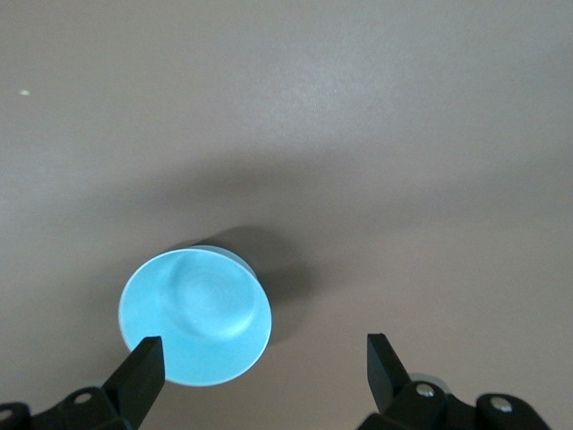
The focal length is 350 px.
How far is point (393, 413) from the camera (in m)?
0.092
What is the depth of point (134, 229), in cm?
30.6
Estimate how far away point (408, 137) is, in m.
0.289
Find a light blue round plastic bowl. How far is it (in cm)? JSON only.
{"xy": [198, 297], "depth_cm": 32.1}
